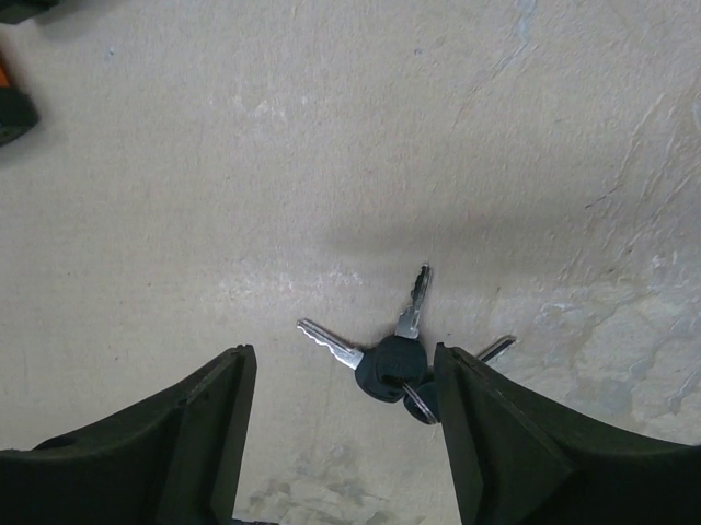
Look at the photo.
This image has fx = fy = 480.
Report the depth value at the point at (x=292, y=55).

16.9 centimeters

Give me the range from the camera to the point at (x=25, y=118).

18.9 centimeters

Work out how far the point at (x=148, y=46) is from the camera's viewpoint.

17.8 centimeters

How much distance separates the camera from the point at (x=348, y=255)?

19.1 centimeters

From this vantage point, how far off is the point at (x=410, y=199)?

17.8 centimeters

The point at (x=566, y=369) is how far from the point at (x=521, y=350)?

1.9 centimeters

